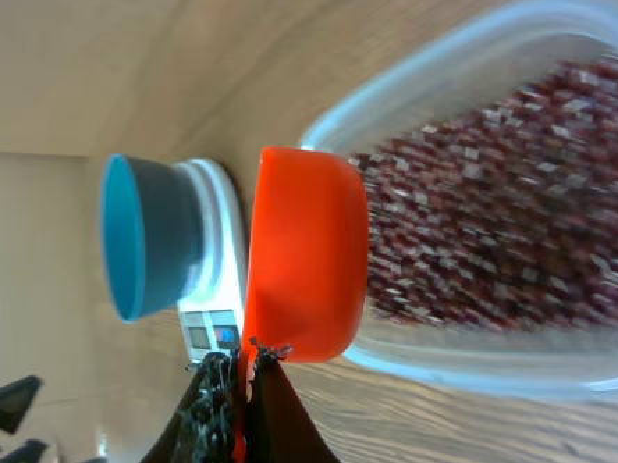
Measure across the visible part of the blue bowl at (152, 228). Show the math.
True size ≈ 13.8 cm
Opposite edges: (151, 161), (151, 313)
Size in pixels = 313 - 161 = 152 px
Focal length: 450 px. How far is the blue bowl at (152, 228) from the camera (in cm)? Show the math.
Depth = focal length × true size / size in pixels = 450 × 13.8 / 152 = 40.9 cm
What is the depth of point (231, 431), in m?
0.062
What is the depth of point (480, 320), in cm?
17.7
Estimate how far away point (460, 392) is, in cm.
23.5
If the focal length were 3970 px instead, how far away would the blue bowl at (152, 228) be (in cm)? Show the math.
Depth = focal length × true size / size in pixels = 3970 × 13.8 / 152 = 360.4 cm
